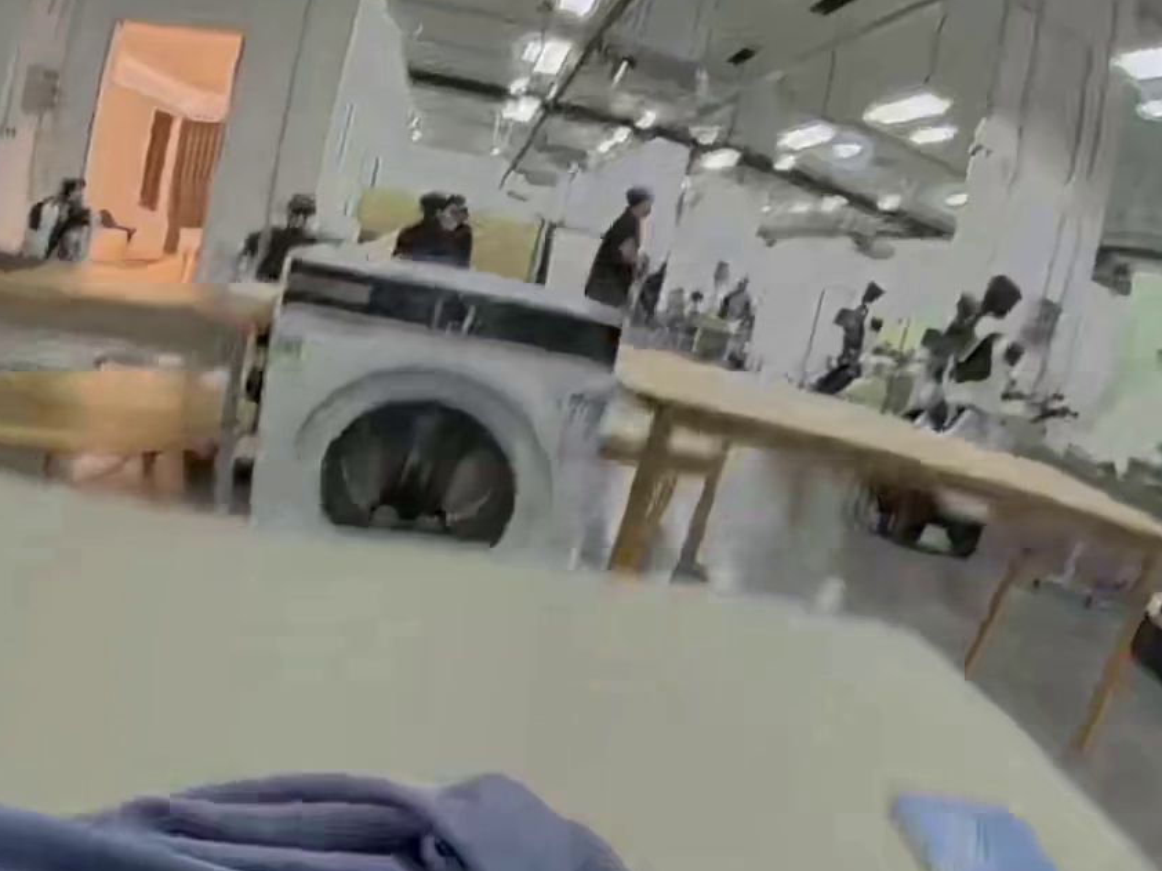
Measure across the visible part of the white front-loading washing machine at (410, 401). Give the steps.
True size: about 57.2 cm
Edge pixels: (265, 381), (599, 427)
Size in the image = sqrt((599 - 265)^2 + (427 - 381)^2) = 337 px
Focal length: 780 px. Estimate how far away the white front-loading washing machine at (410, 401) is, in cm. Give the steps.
Depth = focal length * true size / size in the image = 780 * 57.2 / 337 = 132.4 cm
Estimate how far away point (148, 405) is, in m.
1.672
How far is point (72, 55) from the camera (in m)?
4.732
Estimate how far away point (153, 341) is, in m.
1.310
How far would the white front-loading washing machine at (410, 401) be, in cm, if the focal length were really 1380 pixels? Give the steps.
Depth = focal length * true size / size in the image = 1380 * 57.2 / 337 = 234.2 cm
